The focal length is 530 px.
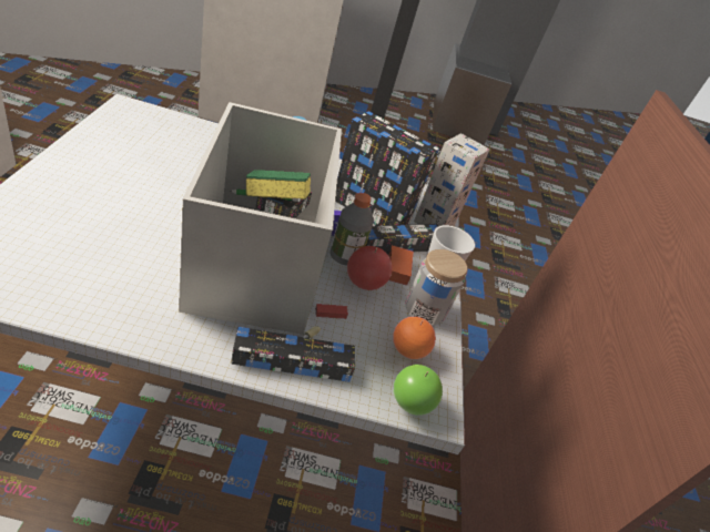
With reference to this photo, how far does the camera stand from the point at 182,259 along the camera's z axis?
757mm

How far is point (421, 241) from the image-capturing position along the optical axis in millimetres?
1076

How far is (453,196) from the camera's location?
109.0cm

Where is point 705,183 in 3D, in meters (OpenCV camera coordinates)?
(0.582, -0.137, 0.876)

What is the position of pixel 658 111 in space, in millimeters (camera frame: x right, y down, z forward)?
(622, -317, 1080)

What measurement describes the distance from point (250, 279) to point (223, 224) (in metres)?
0.104

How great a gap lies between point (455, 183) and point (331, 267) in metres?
0.313

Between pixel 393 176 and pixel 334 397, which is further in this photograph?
pixel 393 176

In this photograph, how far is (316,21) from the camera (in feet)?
7.974

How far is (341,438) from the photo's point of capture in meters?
1.609

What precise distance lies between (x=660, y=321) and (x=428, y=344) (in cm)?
40.3

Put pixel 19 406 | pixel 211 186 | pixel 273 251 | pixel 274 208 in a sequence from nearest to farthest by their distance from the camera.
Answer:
pixel 273 251
pixel 211 186
pixel 274 208
pixel 19 406

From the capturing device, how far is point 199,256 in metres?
0.752

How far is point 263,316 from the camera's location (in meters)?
0.830

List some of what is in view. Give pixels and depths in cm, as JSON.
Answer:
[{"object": "bottle", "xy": [352, 228], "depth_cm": 95.3}, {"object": "block", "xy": [401, 265], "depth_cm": 101.0}, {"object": "box", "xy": [402, 236], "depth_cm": 105.9}]

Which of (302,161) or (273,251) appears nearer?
(273,251)

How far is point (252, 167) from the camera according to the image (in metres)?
0.991

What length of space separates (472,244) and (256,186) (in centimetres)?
40.7
